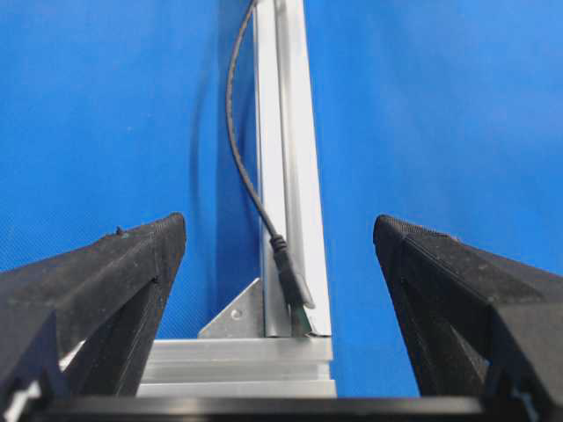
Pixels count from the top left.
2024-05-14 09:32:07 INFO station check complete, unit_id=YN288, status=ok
<question>Tell me how far into the scene point (400, 116) sits, measured from the camera.</question>
<answer>0.361 m or so.</answer>
<question>If you stretched a string from the corner bracket @ (235, 314) straight to point (161, 357), how long would it be?</question>
<answer>approx 0.040 m</answer>
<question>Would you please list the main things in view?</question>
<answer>Metal bars, a bracket, a dark cable, gripper fingers, a blue surface</answer>
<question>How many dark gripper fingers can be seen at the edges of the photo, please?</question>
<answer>There are two dark gripper fingers.</answer>
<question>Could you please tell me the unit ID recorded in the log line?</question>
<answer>The unit ID recorded in the log line is YN288.</answer>
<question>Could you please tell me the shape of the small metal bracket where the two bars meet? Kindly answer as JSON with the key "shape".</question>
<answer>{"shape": "triangular"}</answer>
<question>What's the depth to point (412, 206)?</question>
<answer>Looks like 0.328 m.</answer>
